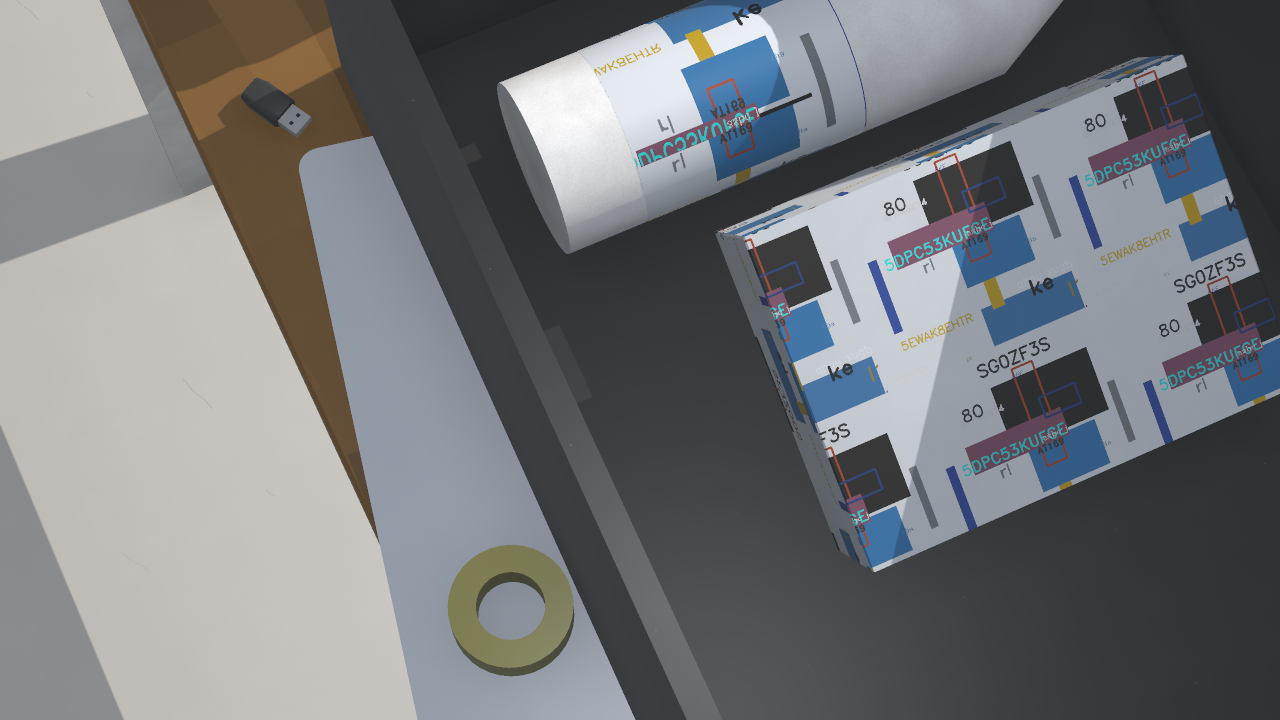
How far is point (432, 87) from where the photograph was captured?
1.261 metres

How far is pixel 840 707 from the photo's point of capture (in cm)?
116.0

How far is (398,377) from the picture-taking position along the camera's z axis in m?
1.213

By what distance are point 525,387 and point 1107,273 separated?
286mm

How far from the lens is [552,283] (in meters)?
1.227

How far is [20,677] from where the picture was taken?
1.805 m

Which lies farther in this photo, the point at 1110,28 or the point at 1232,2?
the point at 1110,28

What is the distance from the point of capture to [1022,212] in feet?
3.686

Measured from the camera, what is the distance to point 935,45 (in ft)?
3.895

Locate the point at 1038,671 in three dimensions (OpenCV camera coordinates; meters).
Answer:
(0.185, 0.145, 1.166)

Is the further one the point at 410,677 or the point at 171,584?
the point at 171,584

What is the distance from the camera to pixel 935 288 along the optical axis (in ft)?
3.672

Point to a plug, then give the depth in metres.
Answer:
(275,106), 1.249 metres

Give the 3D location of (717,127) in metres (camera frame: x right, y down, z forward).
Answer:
(0.036, -0.108, 1.170)

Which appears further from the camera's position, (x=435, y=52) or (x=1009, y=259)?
(x=435, y=52)

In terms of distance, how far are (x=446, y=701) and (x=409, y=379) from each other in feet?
0.520

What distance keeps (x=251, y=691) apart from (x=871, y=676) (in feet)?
2.465

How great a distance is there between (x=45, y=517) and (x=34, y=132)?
0.310 meters
